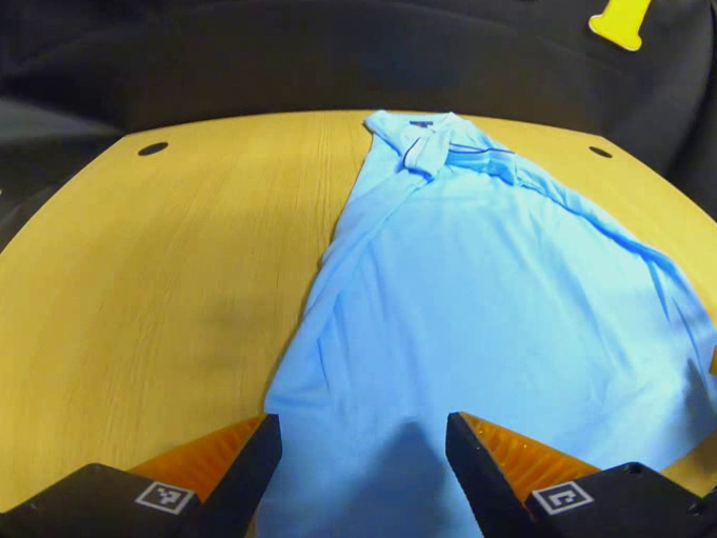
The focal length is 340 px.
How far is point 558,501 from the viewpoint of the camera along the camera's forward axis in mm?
56

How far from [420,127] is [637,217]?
14.08 inches

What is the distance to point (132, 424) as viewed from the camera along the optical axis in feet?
0.482

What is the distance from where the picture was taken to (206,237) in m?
0.280

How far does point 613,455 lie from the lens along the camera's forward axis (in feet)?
0.419

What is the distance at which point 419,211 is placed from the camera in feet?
1.001

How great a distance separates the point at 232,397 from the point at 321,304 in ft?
0.288

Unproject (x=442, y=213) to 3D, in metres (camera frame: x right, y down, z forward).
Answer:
(0.077, -0.058, 0.303)

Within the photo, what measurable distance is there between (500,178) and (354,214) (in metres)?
0.195

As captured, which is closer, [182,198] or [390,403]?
[390,403]

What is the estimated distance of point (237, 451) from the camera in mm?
102

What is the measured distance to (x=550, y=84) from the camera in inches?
19.80

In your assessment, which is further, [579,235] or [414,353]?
[579,235]

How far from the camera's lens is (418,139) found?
40.0cm

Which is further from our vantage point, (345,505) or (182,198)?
(182,198)

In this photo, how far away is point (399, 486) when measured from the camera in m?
0.134

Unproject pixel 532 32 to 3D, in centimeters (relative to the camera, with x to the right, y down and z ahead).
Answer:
(30.5, -48.7, 40.2)

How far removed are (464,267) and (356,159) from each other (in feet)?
0.742

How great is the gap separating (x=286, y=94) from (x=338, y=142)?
0.191 m

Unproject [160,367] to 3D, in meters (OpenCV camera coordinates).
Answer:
(-0.125, 0.070, 0.180)

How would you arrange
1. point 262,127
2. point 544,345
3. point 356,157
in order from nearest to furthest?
point 544,345, point 356,157, point 262,127

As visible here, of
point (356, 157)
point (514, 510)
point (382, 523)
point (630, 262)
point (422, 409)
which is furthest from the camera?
point (356, 157)

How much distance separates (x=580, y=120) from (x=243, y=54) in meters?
0.703
